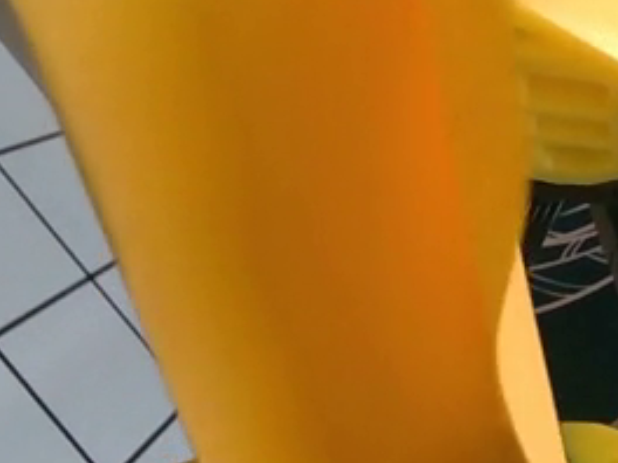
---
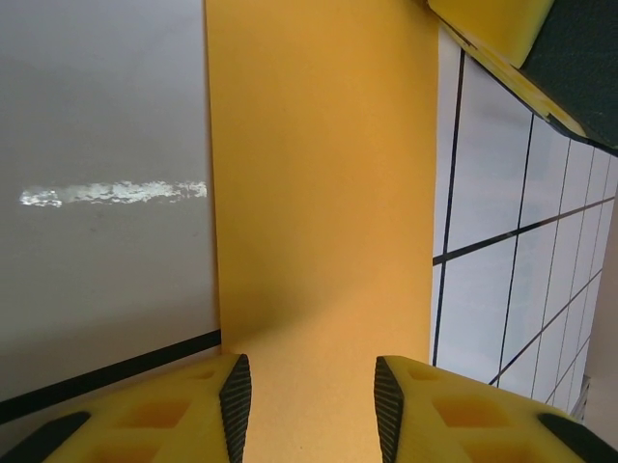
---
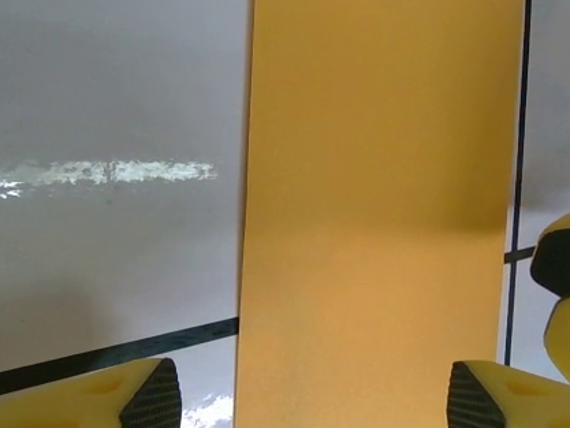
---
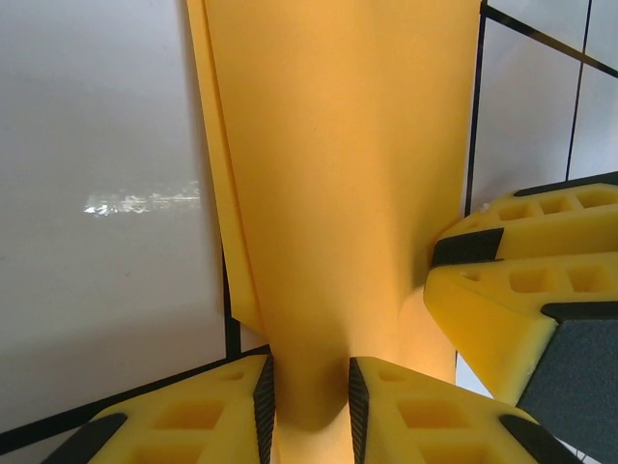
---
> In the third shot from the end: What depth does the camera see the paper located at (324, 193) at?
approximately 110 mm
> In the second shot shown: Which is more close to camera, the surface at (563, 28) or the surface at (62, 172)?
the surface at (62, 172)
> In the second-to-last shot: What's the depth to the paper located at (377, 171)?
approximately 141 mm
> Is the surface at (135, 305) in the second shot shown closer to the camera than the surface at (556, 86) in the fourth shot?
yes
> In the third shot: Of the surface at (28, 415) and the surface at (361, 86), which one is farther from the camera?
the surface at (361, 86)
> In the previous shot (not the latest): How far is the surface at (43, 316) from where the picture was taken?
approximately 96 mm
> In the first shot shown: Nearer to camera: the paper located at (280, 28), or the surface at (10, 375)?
the paper located at (280, 28)
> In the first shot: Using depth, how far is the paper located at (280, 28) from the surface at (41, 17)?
approximately 13 mm
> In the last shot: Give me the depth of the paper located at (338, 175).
approximately 95 mm
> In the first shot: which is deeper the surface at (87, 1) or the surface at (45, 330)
the surface at (45, 330)
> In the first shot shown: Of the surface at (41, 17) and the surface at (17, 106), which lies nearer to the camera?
the surface at (41, 17)
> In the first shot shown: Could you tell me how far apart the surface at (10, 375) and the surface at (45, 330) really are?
approximately 43 mm
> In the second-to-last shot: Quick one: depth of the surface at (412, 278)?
approximately 155 mm
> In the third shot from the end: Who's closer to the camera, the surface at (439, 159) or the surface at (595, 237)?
the surface at (439, 159)
